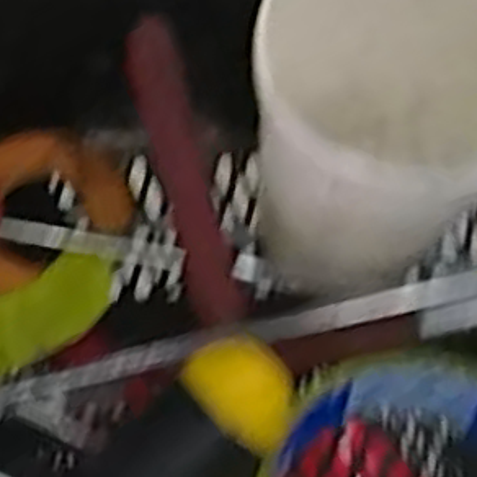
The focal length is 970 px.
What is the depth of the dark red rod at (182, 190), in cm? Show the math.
Endpoints: (140, 17), (222, 325)
Real size ≈ 8.8 cm
Apparent size = sqrt((222 - 140)^2 + (325 - 17)^2) = 319 px
Depth = focal length * real size / apparent size = 970 * 8.8 / 319 = 26.8 cm
